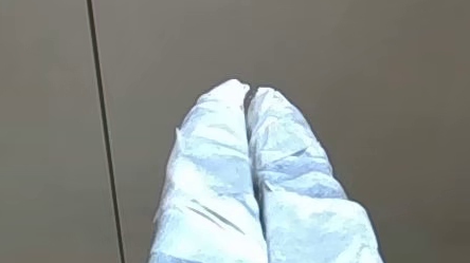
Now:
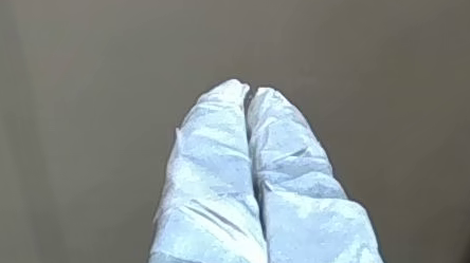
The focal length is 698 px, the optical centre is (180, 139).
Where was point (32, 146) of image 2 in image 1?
[114, 110]
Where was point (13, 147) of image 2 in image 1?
[96, 110]
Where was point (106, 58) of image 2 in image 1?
[194, 29]
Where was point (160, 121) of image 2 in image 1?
hidden
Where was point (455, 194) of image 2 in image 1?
out of view
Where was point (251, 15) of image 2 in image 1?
out of view
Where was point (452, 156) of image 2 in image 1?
out of view
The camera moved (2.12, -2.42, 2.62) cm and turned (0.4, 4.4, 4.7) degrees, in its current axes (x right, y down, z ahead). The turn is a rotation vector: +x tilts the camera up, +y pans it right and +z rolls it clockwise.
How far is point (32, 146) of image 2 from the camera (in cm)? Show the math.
Same point in image 1: (114, 110)
Lens distortion: small
With the camera's turn undone = (114, 110) rotated by (-0.4, -4.4, -4.7) degrees = (58, 122)
Parallax in x = 58 - 32 = 26 px
Pixels from centre = 58 - 180 = -122 px
Depth = (focal length · move right - pixels from centre · move ahead) / parallax = (698 · 2.12 - (-122) · 2.62) / 26 = (1479.76 - (-319.64)) / 26 = 1799.4 / 26 = 69.2 cm
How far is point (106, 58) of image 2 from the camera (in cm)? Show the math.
Same point in image 1: (194, 29)
Lens distortion: small
With the camera's turn undone = (194, 29) rotated by (-0.4, -4.4, -4.7) degrees = (132, 35)
Parallax in x = 132 - 106 = 26 px
Pixels from centre = 132 - 180 = -48 px
Depth = (focal length · move right - pixels from centre · move ahead) / parallax = (698 · 2.12 - (-48) · 2.62) / 26 = (1479.76 - (-125.76)) / 26 = 1605.52 / 26 = 61.8 cm
